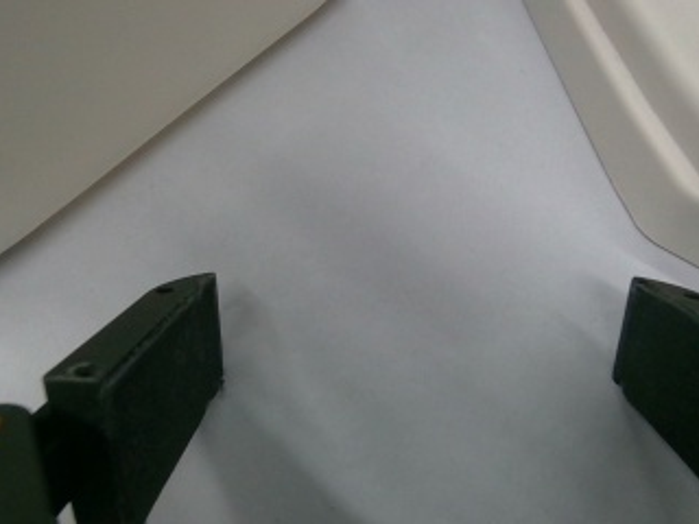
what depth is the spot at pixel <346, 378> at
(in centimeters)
9.1 cm

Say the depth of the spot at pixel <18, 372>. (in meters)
0.093 m

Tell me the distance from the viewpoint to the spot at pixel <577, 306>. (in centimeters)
10.9 cm

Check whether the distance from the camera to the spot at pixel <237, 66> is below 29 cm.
Yes

